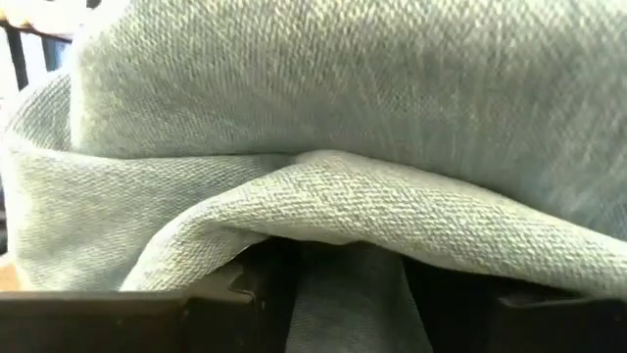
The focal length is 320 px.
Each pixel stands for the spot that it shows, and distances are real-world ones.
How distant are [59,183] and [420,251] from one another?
88 millimetres

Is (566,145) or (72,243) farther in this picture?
(72,243)

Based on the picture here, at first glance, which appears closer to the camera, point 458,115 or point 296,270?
point 458,115

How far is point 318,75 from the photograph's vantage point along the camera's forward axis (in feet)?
0.20

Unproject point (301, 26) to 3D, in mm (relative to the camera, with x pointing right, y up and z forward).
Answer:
(-3, 27, 57)

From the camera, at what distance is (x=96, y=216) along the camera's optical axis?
8.1 cm

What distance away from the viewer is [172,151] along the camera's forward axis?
0.251ft

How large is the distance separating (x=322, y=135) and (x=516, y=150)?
0.133ft

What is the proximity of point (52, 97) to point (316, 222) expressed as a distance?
0.266 feet

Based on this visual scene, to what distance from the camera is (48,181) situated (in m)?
0.08

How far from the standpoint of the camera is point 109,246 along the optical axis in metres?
0.08

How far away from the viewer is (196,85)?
6.5 cm

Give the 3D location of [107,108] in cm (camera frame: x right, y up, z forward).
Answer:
(-4.7, 1.6, 7.1)

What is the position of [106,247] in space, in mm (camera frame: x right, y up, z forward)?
(-56, -18, 83)

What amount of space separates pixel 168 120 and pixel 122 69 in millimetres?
13

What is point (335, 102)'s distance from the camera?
0.210ft

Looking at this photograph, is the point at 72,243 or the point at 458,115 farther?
the point at 72,243

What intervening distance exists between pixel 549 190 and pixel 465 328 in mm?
35

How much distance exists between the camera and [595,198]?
0.211ft

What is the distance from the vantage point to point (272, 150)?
0.08m

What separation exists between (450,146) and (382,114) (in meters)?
0.02
